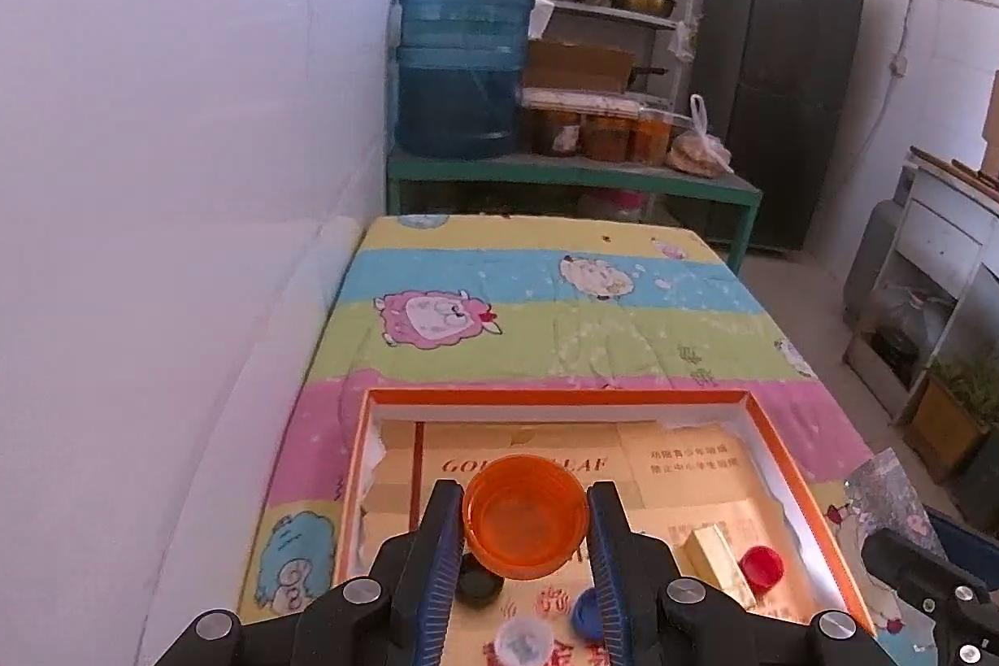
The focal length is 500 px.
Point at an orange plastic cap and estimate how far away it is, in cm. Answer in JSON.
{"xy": [527, 524], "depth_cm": 12.0}
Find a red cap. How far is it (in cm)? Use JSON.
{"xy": [762, 567], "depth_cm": 27.7}
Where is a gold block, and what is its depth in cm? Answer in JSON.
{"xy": [722, 561], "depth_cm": 27.1}
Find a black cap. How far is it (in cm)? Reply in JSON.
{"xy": [479, 587], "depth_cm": 25.5}
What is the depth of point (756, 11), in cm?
143.5
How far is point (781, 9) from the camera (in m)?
1.417
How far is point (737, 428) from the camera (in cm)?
38.7
